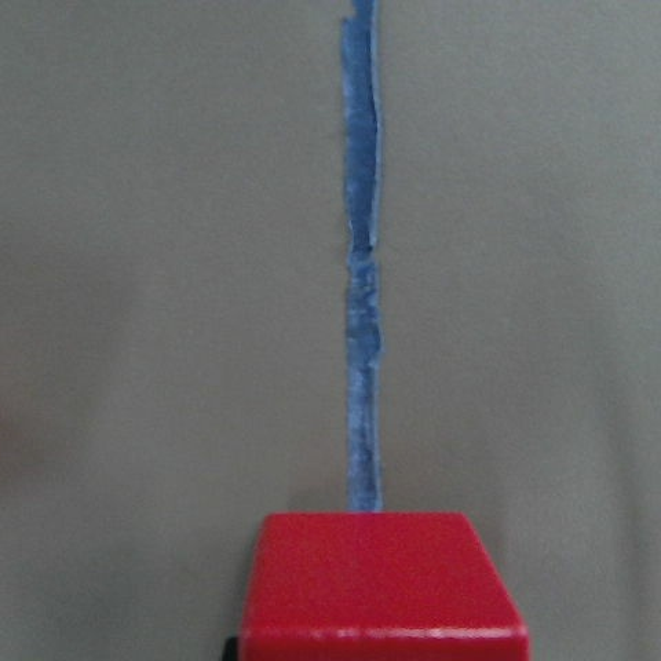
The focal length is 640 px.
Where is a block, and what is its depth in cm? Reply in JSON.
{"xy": [389, 585], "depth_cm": 11.7}
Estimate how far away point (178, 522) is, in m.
0.163
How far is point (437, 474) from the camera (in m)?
0.161
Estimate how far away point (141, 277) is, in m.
0.159
